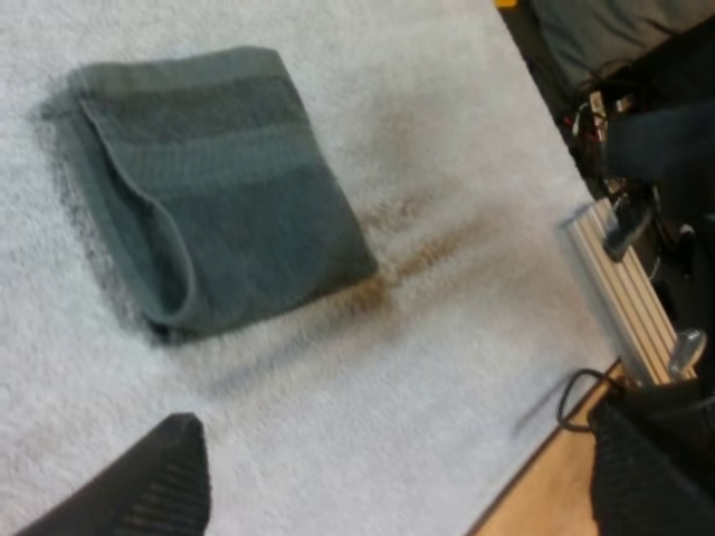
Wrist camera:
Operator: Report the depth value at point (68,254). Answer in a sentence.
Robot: Point (68,254) appears at a camera distance of 316 mm.
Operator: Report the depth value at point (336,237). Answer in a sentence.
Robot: Point (336,237) appears at a camera distance of 424 mm.
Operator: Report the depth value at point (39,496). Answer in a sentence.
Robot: Point (39,496) appears at a camera distance of 276 mm.
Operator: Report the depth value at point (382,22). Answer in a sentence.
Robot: Point (382,22) appears at a camera distance of 533 mm.
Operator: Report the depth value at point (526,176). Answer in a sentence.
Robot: Point (526,176) appears at a camera distance of 597 mm.
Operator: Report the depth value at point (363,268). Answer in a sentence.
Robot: Point (363,268) appears at a camera distance of 428 mm.
